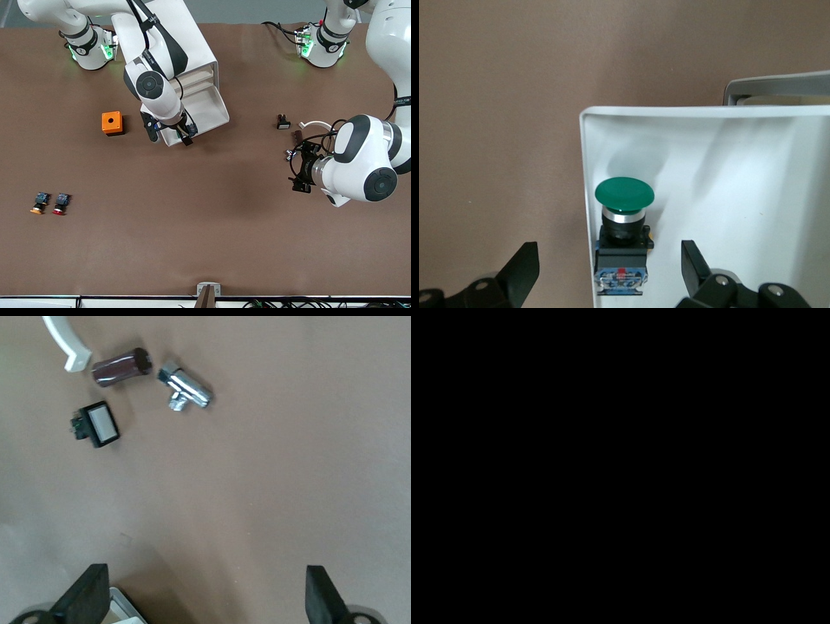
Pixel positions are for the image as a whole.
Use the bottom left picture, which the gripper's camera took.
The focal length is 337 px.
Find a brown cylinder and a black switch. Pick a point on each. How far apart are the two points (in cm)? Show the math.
Brown cylinder: pixel (119, 366), depth: about 34.9 cm
Black switch: pixel (97, 425), depth: about 39.6 cm
Difference across the image: about 7.0 cm
Depth difference = 39.6 - 34.9 = 4.7 cm
Distance = sqrt(difference across the image^2 + depth difference^2) = sqrt(7.0^2 + 4.7^2) = 8.4 cm
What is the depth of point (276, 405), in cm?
33.1
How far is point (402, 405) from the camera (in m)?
0.288
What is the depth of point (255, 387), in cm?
33.2
